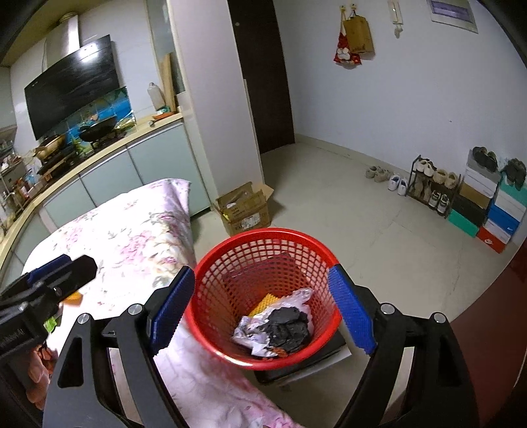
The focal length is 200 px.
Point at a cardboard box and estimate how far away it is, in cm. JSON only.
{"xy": [242, 208], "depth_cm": 112.8}
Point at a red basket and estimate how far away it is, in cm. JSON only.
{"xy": [255, 263], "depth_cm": 34.3}
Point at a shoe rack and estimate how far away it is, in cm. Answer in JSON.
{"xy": [427, 180], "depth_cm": 109.5}
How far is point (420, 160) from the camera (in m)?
1.141
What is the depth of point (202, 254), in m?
1.197
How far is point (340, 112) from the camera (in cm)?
168.8
